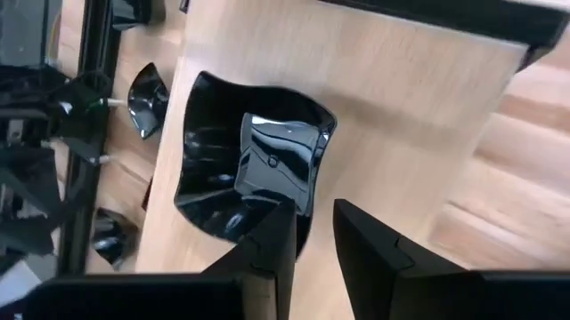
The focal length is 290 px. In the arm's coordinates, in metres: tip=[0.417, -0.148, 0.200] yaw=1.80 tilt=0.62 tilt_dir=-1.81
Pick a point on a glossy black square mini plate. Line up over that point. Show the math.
Glossy black square mini plate: pixel (258, 169)
Where the gripper would land: (361, 187)
Error right in the image: about -0.046 m
Error up in the image: about 0.010 m
Image right, in the arm's axes = (cos(yaw), sin(yaw)) = (cos(1.80), sin(1.80)) = (-0.227, 0.974)
Image up, in the arm's axes = (-sin(yaw), cos(yaw)) = (-0.974, -0.227)
Move = error right * image right + error up * image up = -0.046 * (-0.227, 0.974) + 0.010 * (-0.974, -0.227) = (0.001, -0.047) m
New position = tip + move = (0.417, -0.148) + (0.001, -0.047) = (0.418, -0.195) m
Distance to move = sqrt(0.001^2 + (-0.047)^2) = 0.047 m
Lined up already (within 0.02 m)? 0.047 >= 0.02, so no
